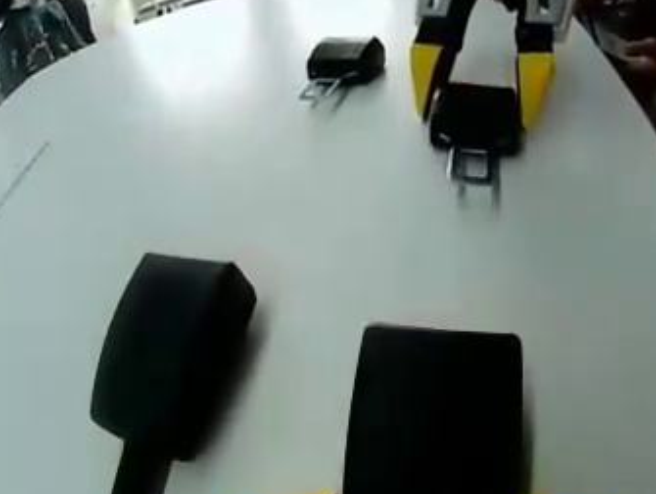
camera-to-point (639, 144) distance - 208 mm
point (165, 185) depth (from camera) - 255 mm
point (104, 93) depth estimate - 439 mm
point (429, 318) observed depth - 155 mm
